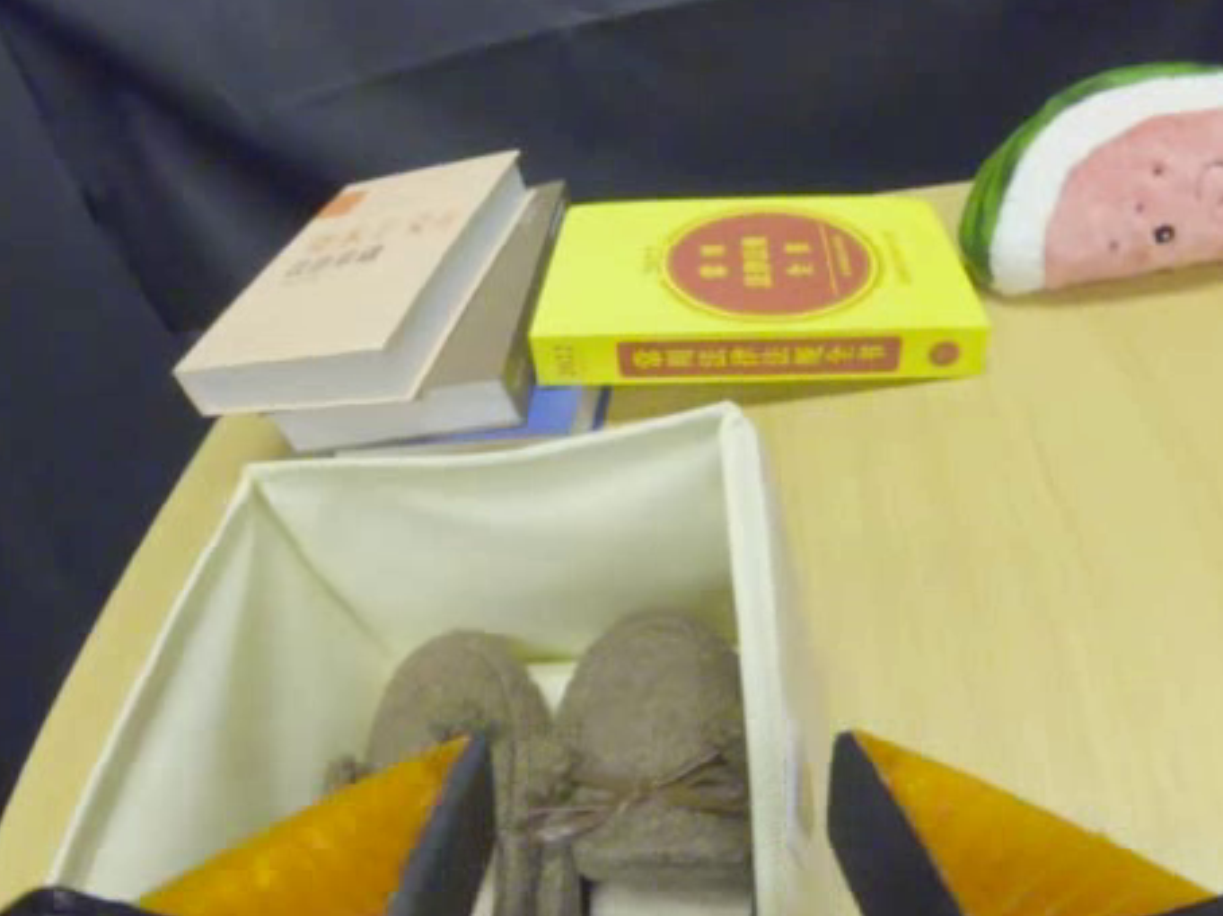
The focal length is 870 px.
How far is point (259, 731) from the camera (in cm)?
25.6
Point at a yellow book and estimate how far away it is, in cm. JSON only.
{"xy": [712, 289], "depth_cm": 50.9}
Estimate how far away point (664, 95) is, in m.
0.780
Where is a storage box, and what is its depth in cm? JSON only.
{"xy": [375, 550], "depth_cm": 30.1}
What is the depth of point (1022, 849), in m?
0.093
